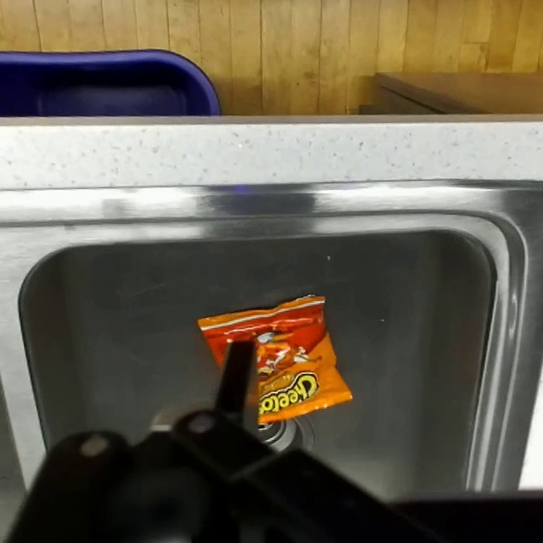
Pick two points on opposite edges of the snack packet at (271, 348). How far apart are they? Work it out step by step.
Physical size ≈ 11.5 cm
Endpoints: (260, 309), (291, 417)
Size in pixels = sqrt((291 - 260)^2 + (417 - 309)^2) = 112 px
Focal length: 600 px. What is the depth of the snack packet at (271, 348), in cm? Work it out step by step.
Depth = focal length * physical size / size in pixels = 600 * 11.5 / 112 = 61.6 cm
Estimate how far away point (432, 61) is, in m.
1.224
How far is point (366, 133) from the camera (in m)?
0.409
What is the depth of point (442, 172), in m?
0.429
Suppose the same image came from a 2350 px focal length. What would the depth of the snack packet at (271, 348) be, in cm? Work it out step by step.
Depth = focal length * physical size / size in pixels = 2350 * 11.5 / 112 = 241.3 cm
